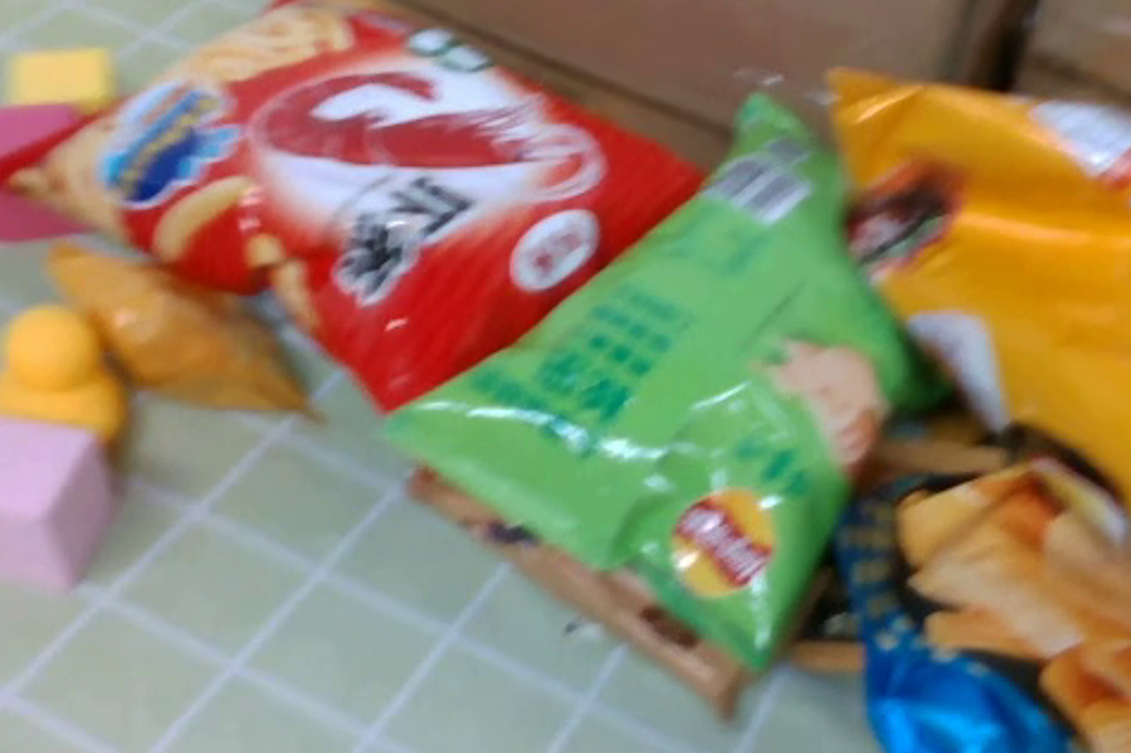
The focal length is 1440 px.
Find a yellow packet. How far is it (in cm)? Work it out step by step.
Location: (186, 339)
Opposite edges: (57, 290), (298, 386)
Size in pixels = sqrt((298 - 57)^2 + (386 - 290)^2) = 259 px
Physical size: about 8.1 cm
Depth = focal length * physical size / size in pixels = 1440 * 8.1 / 259 = 45.0 cm
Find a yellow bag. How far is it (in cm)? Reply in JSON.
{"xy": [1127, 291], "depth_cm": 38.2}
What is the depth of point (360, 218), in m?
0.46
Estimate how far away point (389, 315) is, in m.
0.44
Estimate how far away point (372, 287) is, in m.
0.45
